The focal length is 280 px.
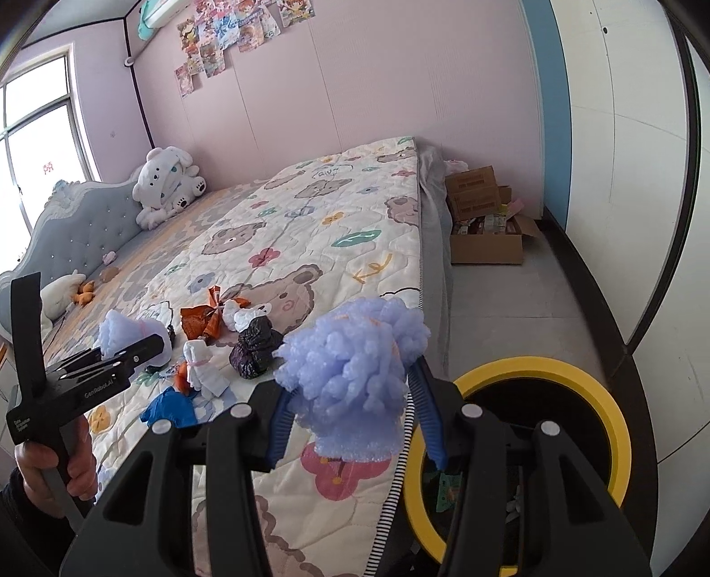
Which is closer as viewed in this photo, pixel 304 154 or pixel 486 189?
pixel 486 189

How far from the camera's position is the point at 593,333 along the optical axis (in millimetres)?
779

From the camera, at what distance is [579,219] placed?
874mm

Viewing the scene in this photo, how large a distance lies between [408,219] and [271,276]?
328 mm

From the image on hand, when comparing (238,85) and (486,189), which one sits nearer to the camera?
(486,189)

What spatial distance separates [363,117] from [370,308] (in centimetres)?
161.9

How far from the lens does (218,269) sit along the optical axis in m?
0.653

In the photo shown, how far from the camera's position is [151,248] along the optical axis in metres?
1.229

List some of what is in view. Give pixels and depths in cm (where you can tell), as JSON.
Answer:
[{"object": "cardboard box", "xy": [485, 248], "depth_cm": 129.2}, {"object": "bin", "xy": [611, 418]}]

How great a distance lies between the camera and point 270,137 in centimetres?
160.1

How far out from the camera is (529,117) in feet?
3.507

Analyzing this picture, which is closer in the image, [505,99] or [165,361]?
[165,361]

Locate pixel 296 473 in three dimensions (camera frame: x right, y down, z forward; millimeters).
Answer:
(-58, 183, 225)

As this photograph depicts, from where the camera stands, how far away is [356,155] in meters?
1.418

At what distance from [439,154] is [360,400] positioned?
1.428 meters

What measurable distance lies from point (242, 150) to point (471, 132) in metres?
1.536

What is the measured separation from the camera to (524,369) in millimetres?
286

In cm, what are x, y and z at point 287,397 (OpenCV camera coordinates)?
(-2.3, 3.7, 8.8)
